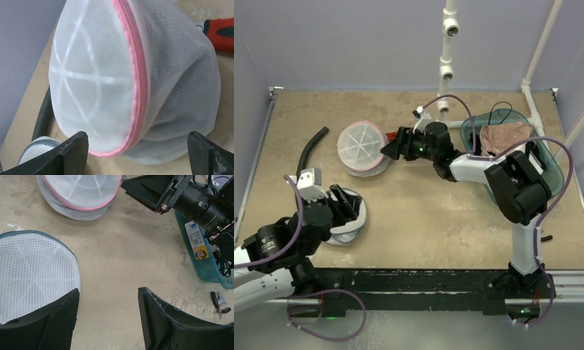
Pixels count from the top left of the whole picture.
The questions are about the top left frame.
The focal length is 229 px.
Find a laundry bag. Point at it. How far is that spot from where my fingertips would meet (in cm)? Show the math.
Where the fingertips would meet: at (137, 135), depth ≈ 15.0 cm
Laundry bag: at (176, 87), depth ≈ 16.5 cm
Ahead = object depth - fingertip depth = 16.5 - 15.0 = 1.5 cm
Right of the fingertips ≈ 2.8 cm
Down from the fingertips ≈ -3.3 cm
Distance = √(ahead² + right² + down²) = √(1.5² + 2.8² + (-3.3)²) = 4.6 cm
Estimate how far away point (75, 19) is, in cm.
16.8
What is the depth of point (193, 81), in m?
0.165
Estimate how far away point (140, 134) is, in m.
0.168
